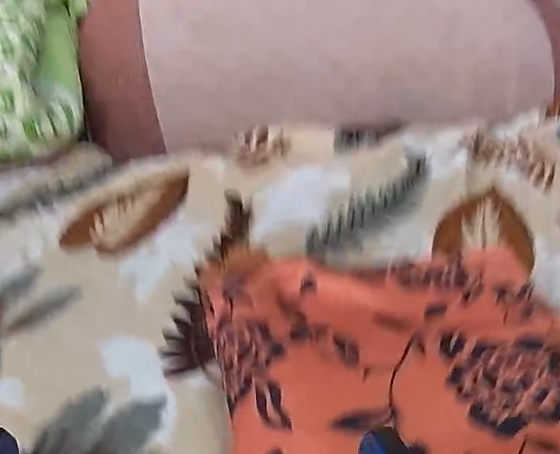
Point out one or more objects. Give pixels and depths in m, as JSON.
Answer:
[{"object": "pink bolster", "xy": [336, 62], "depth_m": 0.656}]

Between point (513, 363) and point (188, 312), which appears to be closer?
point (513, 363)

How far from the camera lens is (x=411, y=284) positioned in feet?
1.15

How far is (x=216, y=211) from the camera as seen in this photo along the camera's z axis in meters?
0.51

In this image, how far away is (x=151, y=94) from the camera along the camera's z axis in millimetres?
629

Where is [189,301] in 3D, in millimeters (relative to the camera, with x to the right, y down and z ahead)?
(-73, 60, 399)

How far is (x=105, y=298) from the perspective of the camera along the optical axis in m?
0.40

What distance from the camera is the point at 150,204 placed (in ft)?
1.72

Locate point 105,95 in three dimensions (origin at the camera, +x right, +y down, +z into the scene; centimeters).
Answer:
(-22.5, -18.2, 63.4)

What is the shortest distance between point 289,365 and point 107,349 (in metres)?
0.16

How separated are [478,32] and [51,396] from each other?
2.397 feet

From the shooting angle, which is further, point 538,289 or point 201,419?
point 538,289

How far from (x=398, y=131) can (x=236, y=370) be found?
1.536 feet

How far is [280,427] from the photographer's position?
0.790ft

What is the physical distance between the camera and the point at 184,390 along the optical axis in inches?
12.76

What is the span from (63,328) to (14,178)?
0.27 m

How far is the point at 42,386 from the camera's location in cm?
32.1

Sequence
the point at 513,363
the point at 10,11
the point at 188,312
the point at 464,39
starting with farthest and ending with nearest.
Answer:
the point at 464,39 → the point at 10,11 → the point at 188,312 → the point at 513,363
